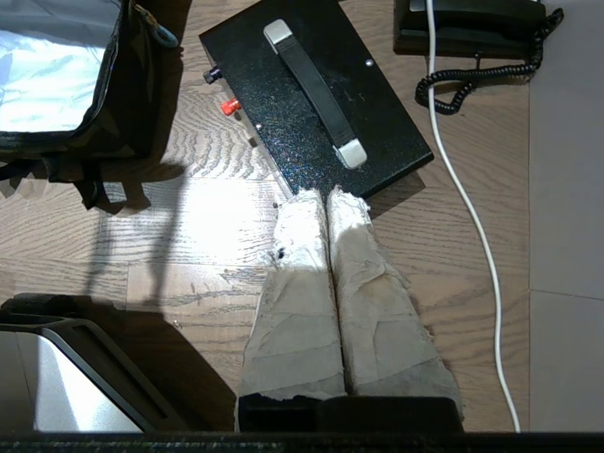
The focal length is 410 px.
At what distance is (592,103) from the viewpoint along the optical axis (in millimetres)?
497

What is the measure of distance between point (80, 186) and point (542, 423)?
715mm

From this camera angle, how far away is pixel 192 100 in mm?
625

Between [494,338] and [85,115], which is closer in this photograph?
[85,115]

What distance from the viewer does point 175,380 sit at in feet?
1.95

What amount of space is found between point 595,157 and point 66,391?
61.4cm

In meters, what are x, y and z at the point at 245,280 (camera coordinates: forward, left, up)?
(0.608, 0.086, -0.083)

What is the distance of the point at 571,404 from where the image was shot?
512 millimetres

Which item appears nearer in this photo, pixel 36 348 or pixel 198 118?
pixel 36 348

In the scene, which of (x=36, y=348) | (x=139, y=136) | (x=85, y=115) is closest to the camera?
(x=36, y=348)

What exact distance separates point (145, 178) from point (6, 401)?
14.06 inches

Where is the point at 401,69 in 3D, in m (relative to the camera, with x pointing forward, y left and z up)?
(0.640, -0.155, 0.246)

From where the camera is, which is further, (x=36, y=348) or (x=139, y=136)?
(x=139, y=136)

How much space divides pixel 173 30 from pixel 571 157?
601 millimetres

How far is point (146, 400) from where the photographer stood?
388 mm

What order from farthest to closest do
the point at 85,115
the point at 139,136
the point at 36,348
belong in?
the point at 139,136
the point at 85,115
the point at 36,348

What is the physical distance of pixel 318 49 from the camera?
48.6cm

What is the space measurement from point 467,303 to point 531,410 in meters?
0.18

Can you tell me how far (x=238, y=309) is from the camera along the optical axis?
23.77 inches

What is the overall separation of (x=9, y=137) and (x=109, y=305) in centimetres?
27.0

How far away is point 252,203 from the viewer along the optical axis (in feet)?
2.02

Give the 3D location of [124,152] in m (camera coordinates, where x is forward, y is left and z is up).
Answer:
(0.557, 0.249, 0.103)

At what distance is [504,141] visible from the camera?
62.7 cm
